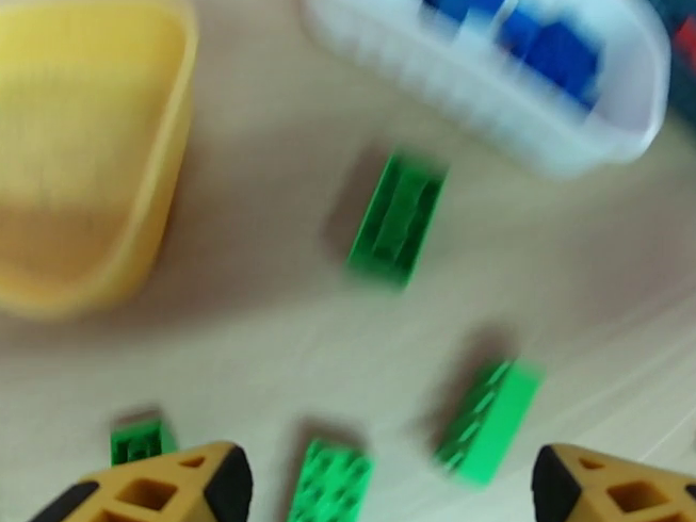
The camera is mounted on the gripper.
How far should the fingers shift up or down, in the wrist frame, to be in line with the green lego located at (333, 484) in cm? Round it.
Down: 10 cm.
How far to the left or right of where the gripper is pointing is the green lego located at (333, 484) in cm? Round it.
Left: 3 cm.
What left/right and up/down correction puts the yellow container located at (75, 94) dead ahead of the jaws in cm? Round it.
Left: 20 cm and up: 7 cm.
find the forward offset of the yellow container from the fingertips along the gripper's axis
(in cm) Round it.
17 cm.
